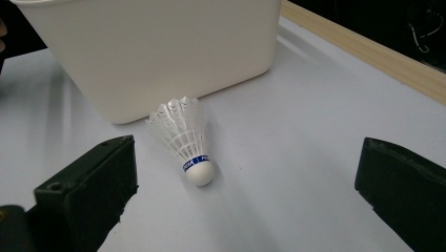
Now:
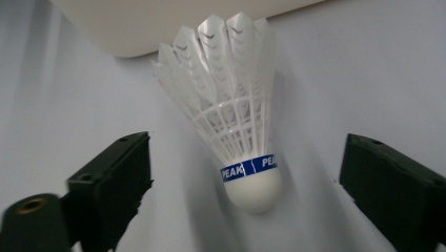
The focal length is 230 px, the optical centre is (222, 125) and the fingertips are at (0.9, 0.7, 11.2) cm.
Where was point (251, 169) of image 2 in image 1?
[196, 161]
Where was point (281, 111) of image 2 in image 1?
[213, 140]
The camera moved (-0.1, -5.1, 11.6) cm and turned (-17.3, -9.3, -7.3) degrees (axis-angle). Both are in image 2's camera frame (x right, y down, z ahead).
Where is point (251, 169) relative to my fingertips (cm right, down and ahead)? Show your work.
Same point in image 1: (196, 161)
Lens distortion: small
Corrected for the turn = (196, 161) rotated by (17.3, 9.3, 7.3) degrees = (234, 90)
Shift in y = 90 - 169 = -79 px
Pixels from centre = 90 - 125 = -35 px
Depth = (focal length × move down - pixels from centre × move ahead) / shift = (230 × (-5.1) - (-35) × 11.6) / (-79) = (-1173 - (-406)) / (-79) = -767 / (-79) = 9.7 cm
Right of the camera = (x - centre x) × depth / focal length = (251 - 222) × 9.7 / 230 = 1.2 cm
Down from the camera = (y - centre y) × depth / focal length = (169 - 125) × 9.7 / 230 = 1.9 cm
From the fingertips = (right, down, depth) - fingertips = (1.2, 1.9, 9.7) - (0.9, 0.7, 11.2) = (0.3, 1.2, -1.5) cm
Would closing now pinch that exact spot? yes
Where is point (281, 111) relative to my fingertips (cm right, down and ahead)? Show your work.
Same point in image 1: (213, 140)
Lens distortion: small
Corrected for the turn = (213, 140) rotated by (17.3, 9.3, 7.3) degrees = (254, 71)
Shift in y = 71 - 111 = -40 px
Pixels from centre = 71 - 125 = -54 px
Depth = (focal length × move down - pixels from centre × move ahead) / shift = (230 × (-5.1) - (-54) × 11.6) / (-40) = (-1173 - (-626.4)) / (-40) = -546.6 / (-40) = 13.7 cm
Right of the camera = (x - centre x) × depth / focal length = (281 - 222) × 13.7 / 230 = 3.5 cm
Down from the camera = (y - centre y) × depth / focal length = (111 - 125) × 13.7 / 230 = -0.8 cm
From the fingertips = (right, down, depth) - fingertips = (3.5, -0.8, 13.7) - (0.9, 0.7, 11.2) = (2.6, -1.5, 2.5) cm
Would closing now pinch that exact spot? no
